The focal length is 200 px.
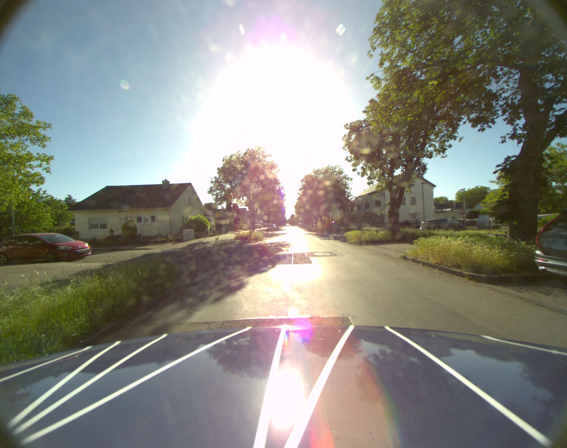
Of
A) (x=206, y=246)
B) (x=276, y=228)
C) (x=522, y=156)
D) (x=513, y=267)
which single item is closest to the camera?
(x=513, y=267)

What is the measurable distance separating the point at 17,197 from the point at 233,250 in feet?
33.6

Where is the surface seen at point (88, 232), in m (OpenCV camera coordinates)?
(-21.50, 0.66, 21.88)

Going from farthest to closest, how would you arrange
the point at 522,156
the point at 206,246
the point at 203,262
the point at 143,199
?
the point at 143,199 > the point at 206,246 > the point at 203,262 > the point at 522,156

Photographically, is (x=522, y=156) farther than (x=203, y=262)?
No

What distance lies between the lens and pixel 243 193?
2239 centimetres

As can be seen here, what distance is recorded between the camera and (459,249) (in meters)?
6.07

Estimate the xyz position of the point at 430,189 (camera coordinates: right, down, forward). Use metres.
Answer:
(26.81, -6.72, 36.52)

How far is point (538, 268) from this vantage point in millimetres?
4141

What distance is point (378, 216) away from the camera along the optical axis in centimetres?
3919

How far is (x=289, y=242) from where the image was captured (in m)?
16.5

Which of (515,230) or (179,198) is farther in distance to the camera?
(179,198)

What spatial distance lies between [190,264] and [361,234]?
429 inches

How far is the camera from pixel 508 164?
6.42 meters

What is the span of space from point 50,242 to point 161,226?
10.5m

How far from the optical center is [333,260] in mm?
8626

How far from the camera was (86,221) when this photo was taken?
71.8 feet

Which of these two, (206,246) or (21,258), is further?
(206,246)

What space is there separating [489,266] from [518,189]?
9.73 ft

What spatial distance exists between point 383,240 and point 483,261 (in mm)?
8188

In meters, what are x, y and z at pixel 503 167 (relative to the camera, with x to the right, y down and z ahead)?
(6.80, -1.81, 6.20)

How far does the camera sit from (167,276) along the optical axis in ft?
18.6

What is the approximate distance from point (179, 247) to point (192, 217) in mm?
8593
